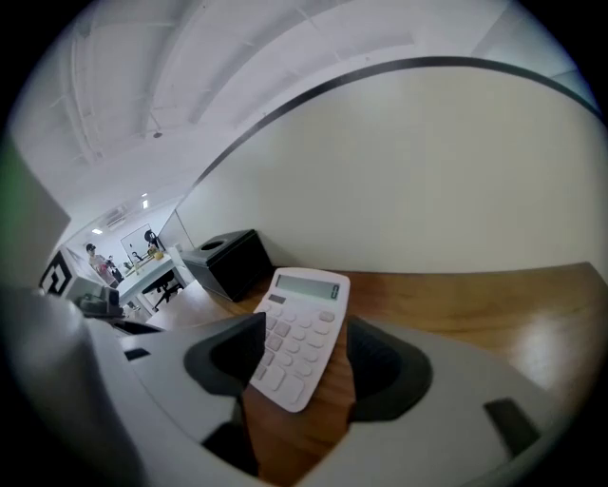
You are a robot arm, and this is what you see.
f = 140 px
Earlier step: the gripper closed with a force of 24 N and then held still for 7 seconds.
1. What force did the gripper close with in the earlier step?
The gripper closed with a force of 24 N.
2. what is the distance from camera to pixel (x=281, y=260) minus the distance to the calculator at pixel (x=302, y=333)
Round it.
I'd say 0.17 m.
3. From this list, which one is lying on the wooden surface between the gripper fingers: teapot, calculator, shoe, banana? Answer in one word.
Calculator
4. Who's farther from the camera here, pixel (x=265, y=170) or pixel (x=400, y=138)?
Pixel (x=265, y=170), I'd say.
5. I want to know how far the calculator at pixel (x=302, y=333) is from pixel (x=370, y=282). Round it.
Around 0.12 m.
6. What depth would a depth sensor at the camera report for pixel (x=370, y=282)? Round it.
It's 0.20 m away.
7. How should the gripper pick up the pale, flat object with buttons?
Grip it gently by its side edges so that no buttons are pressed and the screen isn't squeezed.
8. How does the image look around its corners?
Dark, with a round fisheye border
